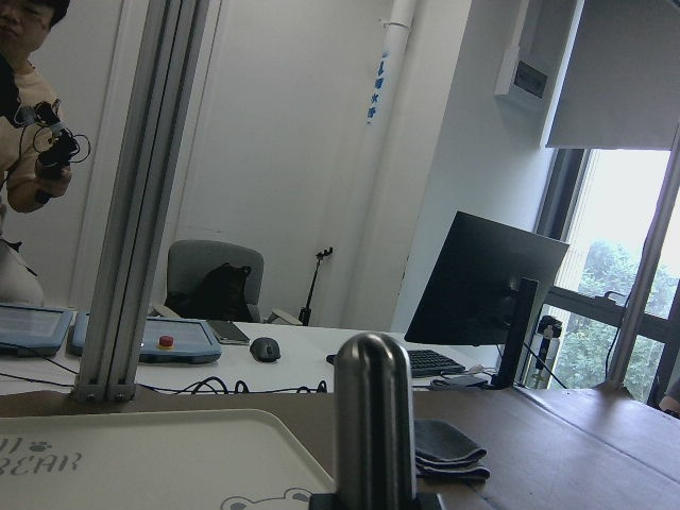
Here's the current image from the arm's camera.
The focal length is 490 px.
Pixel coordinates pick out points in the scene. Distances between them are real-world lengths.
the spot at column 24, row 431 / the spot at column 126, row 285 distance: 0.18 m
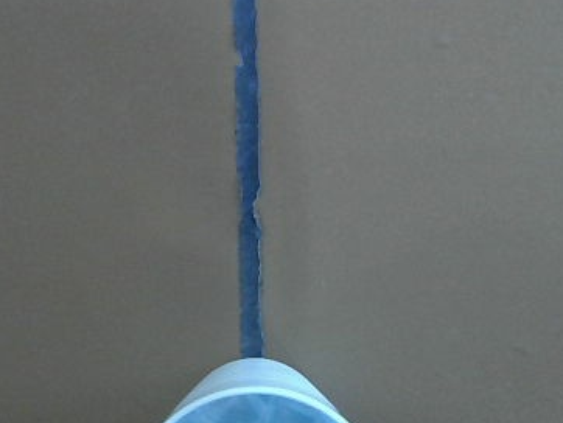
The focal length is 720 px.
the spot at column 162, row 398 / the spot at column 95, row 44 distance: 0.15 m
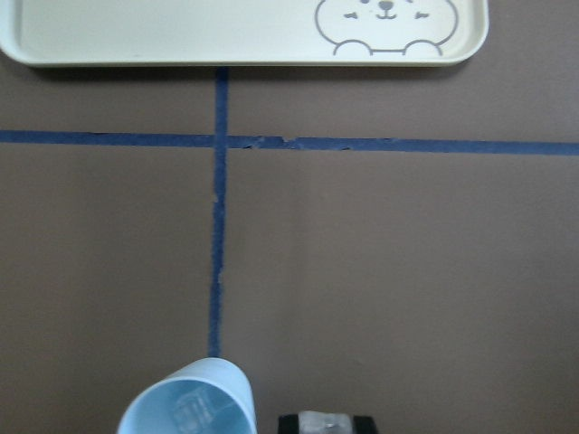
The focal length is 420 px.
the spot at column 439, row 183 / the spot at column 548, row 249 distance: 0.10 m
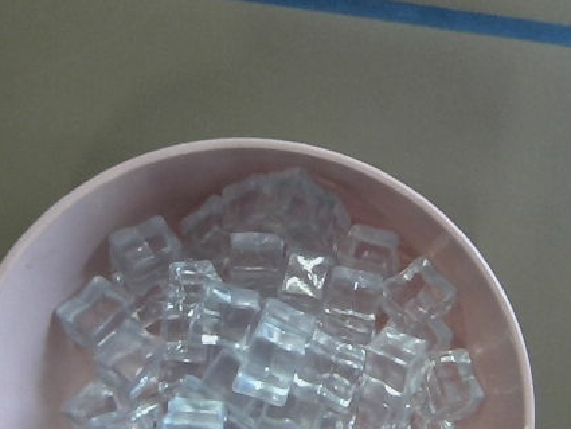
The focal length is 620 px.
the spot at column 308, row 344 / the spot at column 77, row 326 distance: 0.10 m
